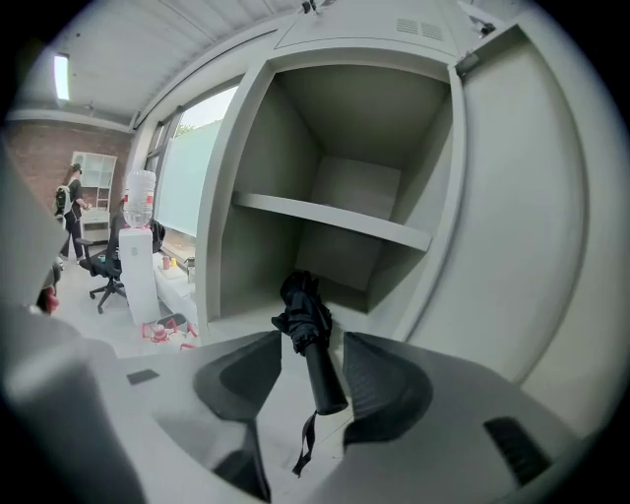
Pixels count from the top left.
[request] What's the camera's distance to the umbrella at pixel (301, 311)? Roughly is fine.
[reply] 21 centimeters
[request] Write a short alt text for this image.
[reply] A gripper holds a folded black umbrella at an open, empty cabinet.
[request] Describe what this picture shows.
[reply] A fisheye view shows a gripper with dark fingers around a folded black umbrella in front of an open, light-coloured cabinet with one shelf, while a person with a backpack stands in the room at the left.
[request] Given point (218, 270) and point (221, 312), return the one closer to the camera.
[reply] Point (218, 270)
